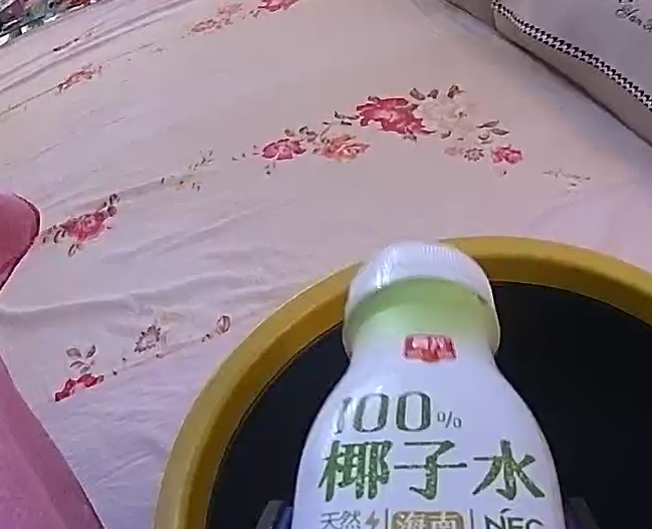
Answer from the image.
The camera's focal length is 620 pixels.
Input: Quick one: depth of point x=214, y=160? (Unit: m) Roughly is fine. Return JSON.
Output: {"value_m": 1.12}
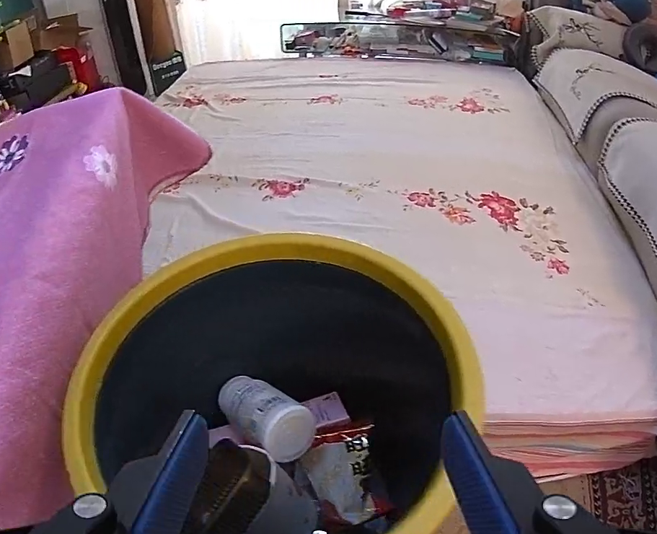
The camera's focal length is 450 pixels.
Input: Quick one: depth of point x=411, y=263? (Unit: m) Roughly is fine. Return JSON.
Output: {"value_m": 0.95}
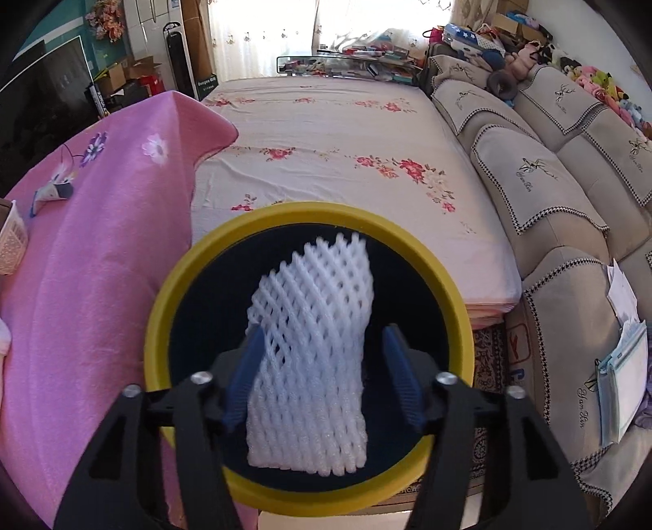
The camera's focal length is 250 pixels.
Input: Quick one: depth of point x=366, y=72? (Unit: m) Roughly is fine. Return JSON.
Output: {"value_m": 1.64}
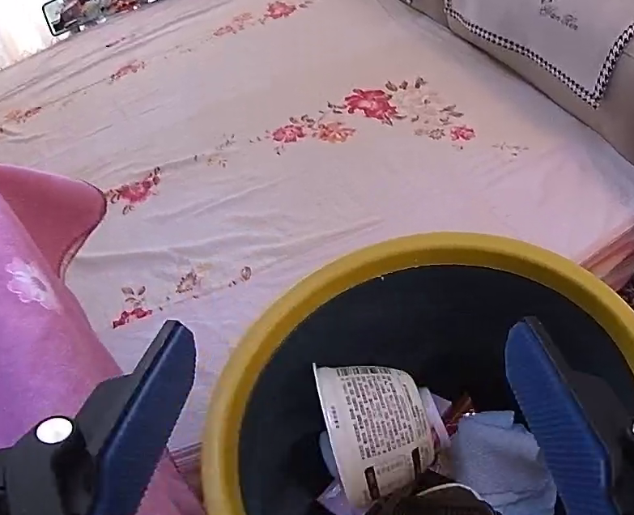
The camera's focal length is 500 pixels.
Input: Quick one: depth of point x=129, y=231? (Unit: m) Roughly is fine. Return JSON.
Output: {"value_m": 1.00}
